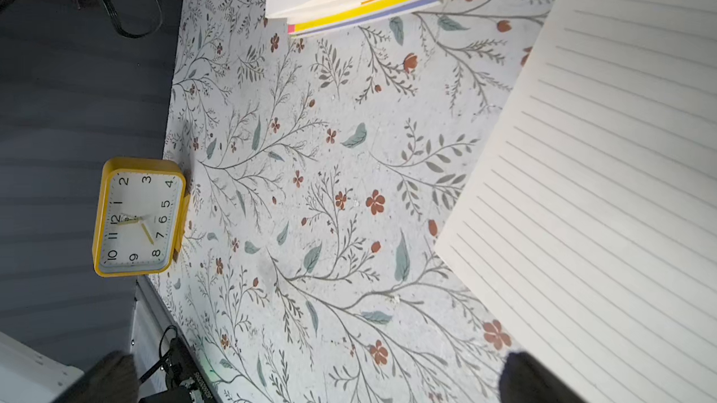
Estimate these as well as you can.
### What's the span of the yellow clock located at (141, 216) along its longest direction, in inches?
around 6.1 in

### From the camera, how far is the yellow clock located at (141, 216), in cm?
around 51.0 cm

